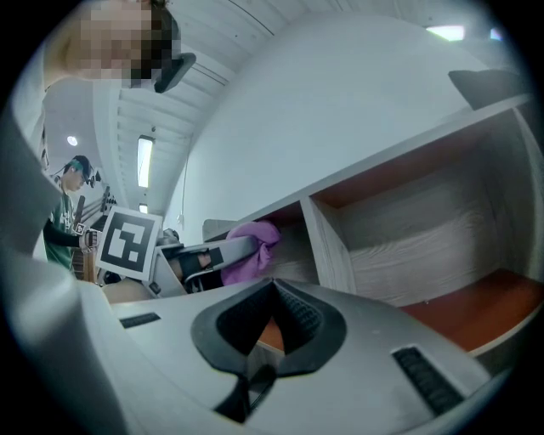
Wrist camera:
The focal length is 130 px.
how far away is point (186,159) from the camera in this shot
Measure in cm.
Approx. 137.0 cm
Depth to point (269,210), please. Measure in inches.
Approx. 6.9 in
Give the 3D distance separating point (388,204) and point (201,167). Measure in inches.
Approx. 40.7 in
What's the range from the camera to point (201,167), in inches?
Approx. 33.1 in
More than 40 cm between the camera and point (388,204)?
No
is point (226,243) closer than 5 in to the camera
No
